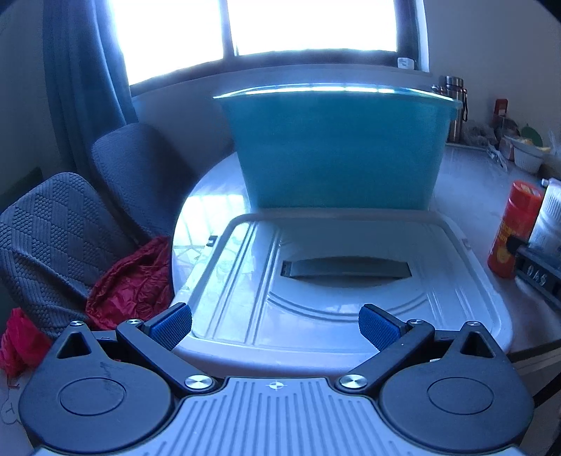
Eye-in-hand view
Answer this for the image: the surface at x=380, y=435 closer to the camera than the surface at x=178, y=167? Yes
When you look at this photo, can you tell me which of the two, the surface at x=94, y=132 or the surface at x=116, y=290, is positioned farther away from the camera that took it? Farther: the surface at x=94, y=132
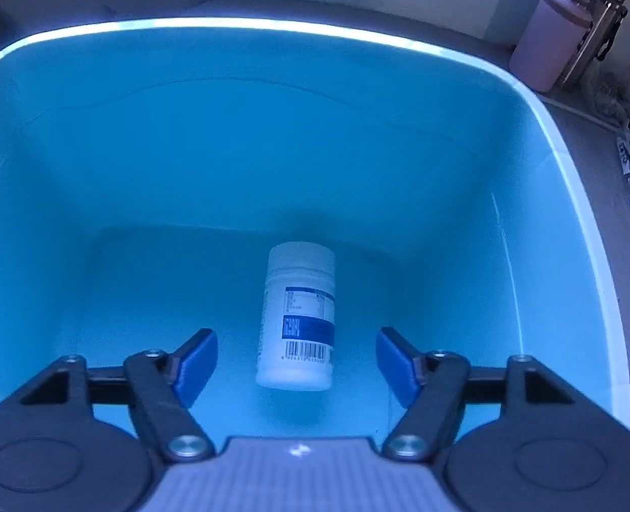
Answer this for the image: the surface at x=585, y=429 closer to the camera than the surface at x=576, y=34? Yes
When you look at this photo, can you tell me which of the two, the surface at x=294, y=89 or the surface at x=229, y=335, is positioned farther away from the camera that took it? Farther: the surface at x=229, y=335
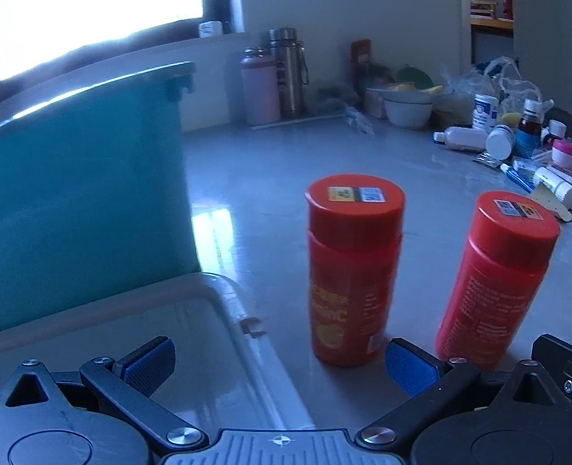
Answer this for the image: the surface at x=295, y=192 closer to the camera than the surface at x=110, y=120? No
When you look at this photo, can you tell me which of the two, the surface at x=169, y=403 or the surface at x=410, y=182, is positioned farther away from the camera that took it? Farther: the surface at x=410, y=182
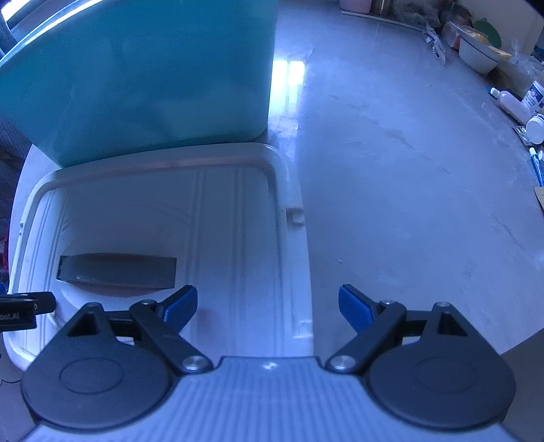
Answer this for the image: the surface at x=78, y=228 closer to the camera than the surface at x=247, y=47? No
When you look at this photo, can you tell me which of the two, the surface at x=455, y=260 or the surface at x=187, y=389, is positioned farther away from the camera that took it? Farther: the surface at x=455, y=260
